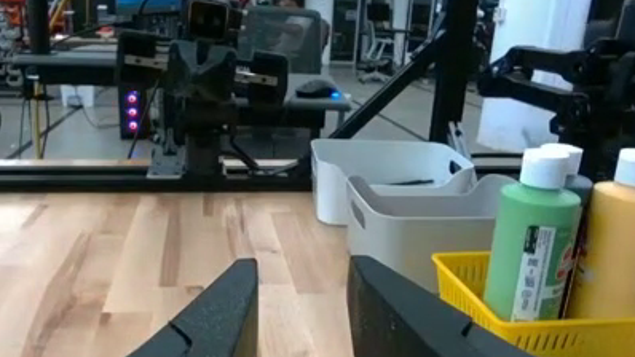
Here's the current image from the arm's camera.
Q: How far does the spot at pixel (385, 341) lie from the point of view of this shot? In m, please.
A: 0.084
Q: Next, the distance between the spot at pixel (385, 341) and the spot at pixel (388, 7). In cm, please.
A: 494.2
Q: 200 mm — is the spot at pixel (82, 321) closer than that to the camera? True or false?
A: False.
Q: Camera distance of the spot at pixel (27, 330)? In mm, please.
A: 393
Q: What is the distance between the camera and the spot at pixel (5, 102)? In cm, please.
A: 483.5
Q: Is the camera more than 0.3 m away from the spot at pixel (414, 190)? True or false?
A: True.
